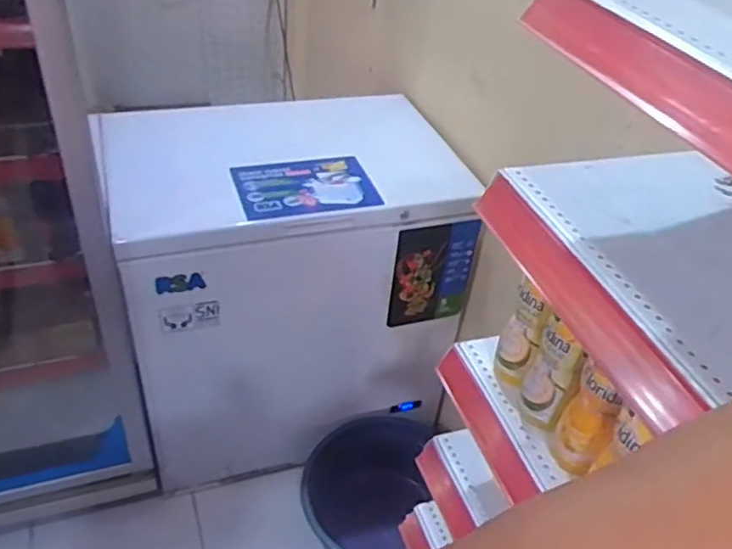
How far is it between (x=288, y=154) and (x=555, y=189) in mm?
1269

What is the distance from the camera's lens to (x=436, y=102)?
5.496 ft

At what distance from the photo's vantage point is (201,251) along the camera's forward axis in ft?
4.280

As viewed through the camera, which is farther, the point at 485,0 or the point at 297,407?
the point at 297,407

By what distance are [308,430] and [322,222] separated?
2.214 feet

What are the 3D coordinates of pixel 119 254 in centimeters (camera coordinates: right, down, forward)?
(-46.5, -3.7, 122.9)

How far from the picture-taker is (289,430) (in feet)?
5.835

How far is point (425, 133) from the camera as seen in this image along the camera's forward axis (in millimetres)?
1812

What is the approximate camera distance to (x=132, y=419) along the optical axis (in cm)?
157.1

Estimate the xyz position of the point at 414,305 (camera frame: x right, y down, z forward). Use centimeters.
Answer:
(12.2, 7.7, 162.7)

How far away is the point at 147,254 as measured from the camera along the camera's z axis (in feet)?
4.116

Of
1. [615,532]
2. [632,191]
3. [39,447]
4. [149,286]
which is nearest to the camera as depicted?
[615,532]

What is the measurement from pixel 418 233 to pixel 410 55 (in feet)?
2.112

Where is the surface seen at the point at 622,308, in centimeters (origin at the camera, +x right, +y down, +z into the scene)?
(19.4, 2.6, 49.3)

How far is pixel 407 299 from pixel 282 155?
54.1 centimetres

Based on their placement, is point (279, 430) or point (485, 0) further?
point (279, 430)

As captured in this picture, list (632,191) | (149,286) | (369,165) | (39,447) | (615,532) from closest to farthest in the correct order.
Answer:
(615,532) → (632,191) → (149,286) → (39,447) → (369,165)

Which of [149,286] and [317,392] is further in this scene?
[317,392]

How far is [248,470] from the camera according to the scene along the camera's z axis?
1.792 metres

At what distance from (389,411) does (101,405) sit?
0.759 meters

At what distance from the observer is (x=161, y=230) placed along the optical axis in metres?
1.332

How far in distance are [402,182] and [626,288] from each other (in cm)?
131.0

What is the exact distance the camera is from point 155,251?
1258 mm
